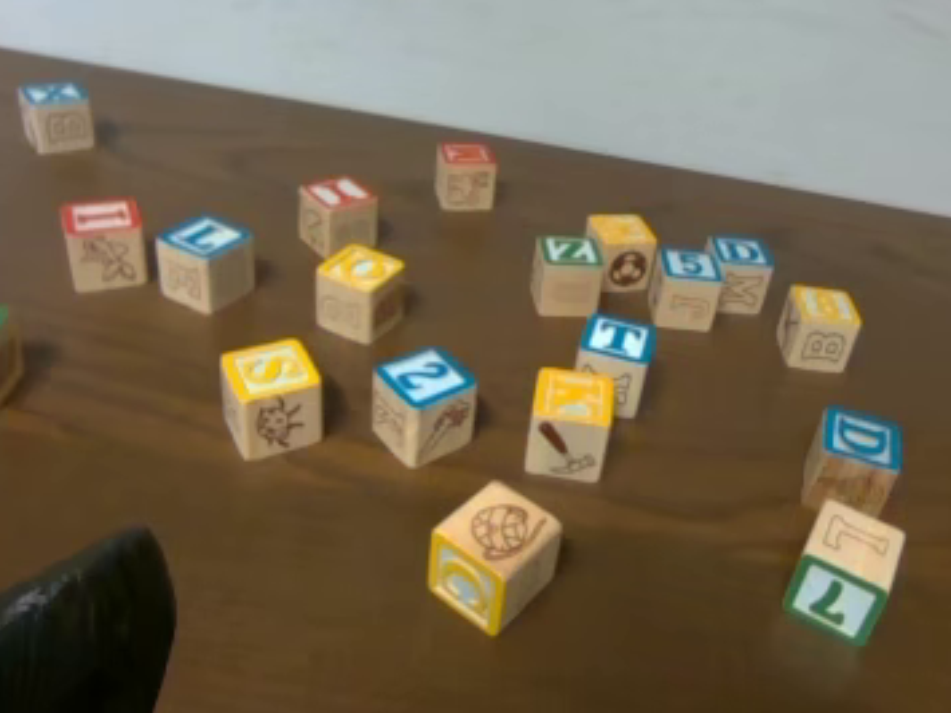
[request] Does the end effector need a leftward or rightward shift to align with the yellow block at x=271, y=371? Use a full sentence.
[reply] To bring the tool in line with the yellow block at x=271, y=371, nudge it left.
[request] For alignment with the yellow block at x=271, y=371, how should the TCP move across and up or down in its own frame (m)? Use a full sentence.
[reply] The in-plane displacement from the gripper axis to the yellow block at x=271, y=371 amounts to 0.123 m left and 0.090 m down.
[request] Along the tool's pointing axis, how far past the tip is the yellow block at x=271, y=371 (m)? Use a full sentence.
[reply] The yellow block at x=271, y=371 lies ahead of the gripper tips, along the gripper axis, by 0.207 m.
